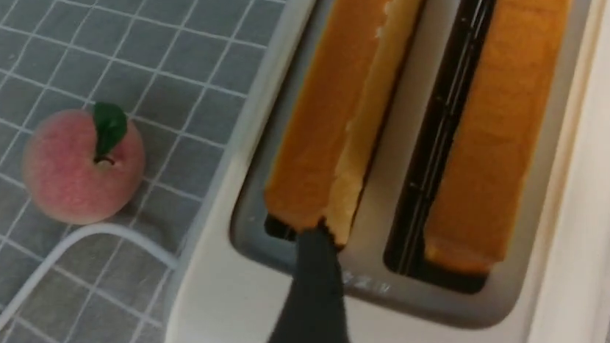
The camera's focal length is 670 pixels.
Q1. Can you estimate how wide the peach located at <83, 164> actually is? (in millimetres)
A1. 79 mm wide.

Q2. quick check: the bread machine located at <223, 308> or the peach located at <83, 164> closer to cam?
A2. Should be the bread machine.

